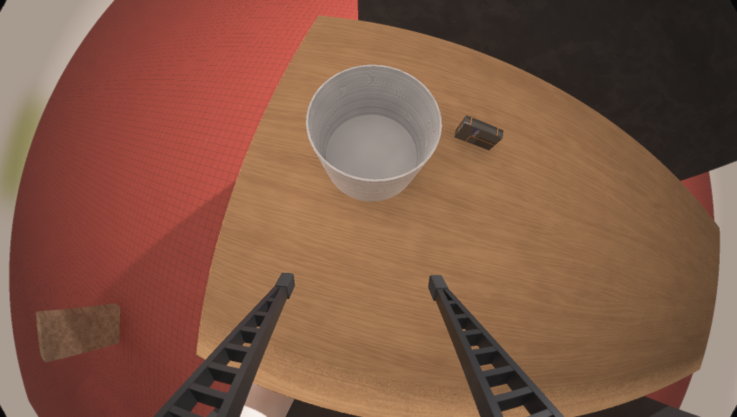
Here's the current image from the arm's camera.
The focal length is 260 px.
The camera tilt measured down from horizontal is 80 degrees.
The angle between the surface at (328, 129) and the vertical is 2 degrees.
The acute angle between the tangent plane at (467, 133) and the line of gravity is 0 degrees.
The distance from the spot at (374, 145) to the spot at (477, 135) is 13.1 centimetres.
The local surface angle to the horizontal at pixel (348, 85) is 88 degrees.
